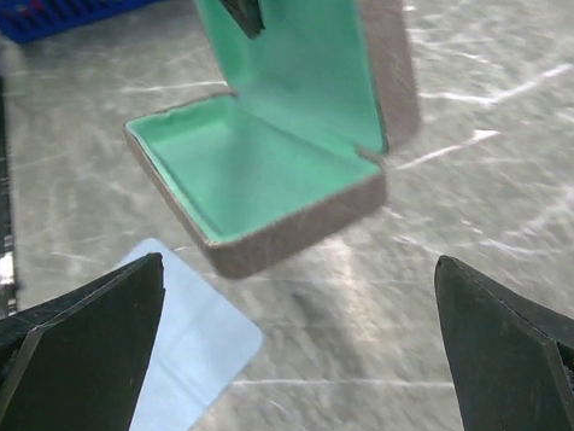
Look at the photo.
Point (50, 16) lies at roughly 0.526 m from the camera.
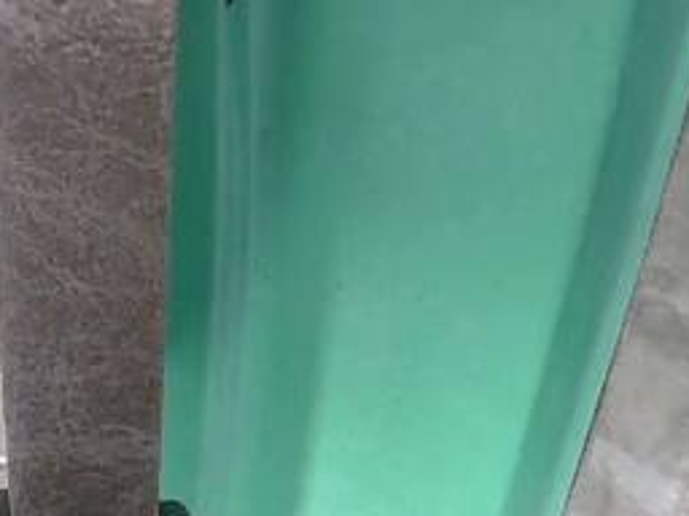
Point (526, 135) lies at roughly 0.174 m from the camera.
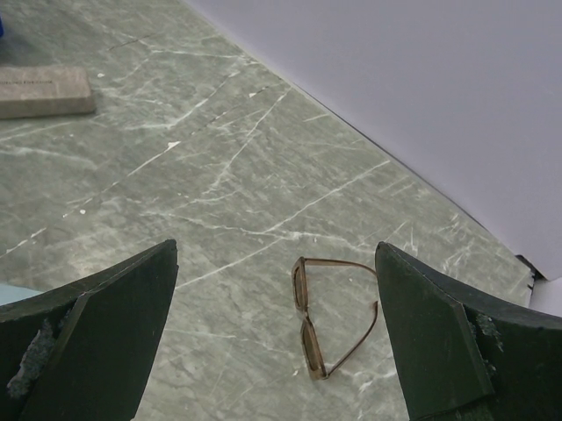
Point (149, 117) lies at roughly 0.542 m from the camera.
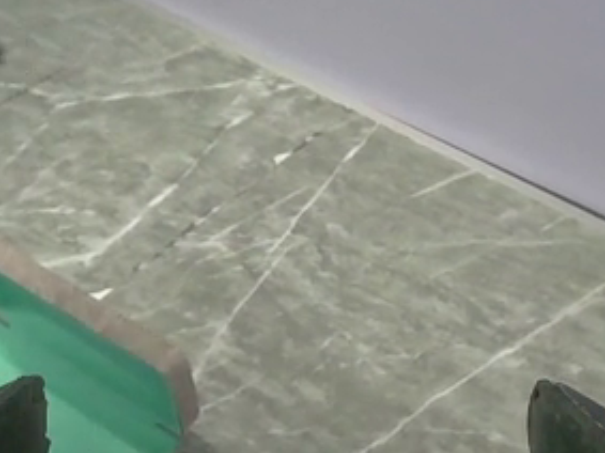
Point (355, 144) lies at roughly 0.688 m from the camera.
